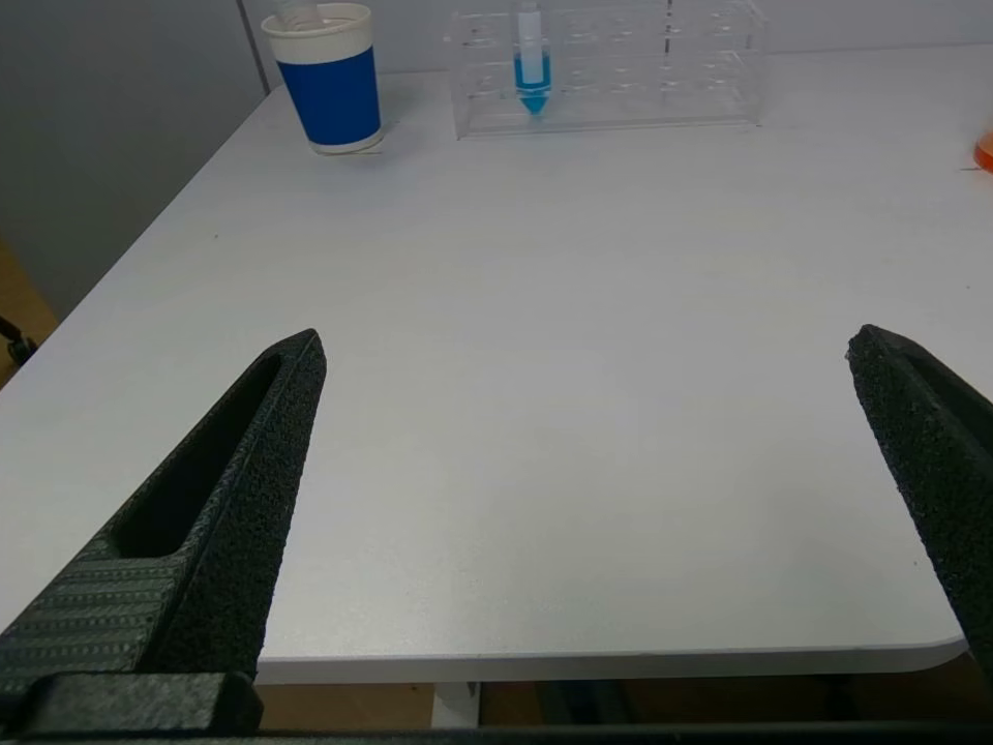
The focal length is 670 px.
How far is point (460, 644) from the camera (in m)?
0.220
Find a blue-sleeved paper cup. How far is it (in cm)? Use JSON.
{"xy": [326, 55], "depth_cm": 46.4}
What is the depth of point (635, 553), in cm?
24.1
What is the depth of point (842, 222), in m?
0.403
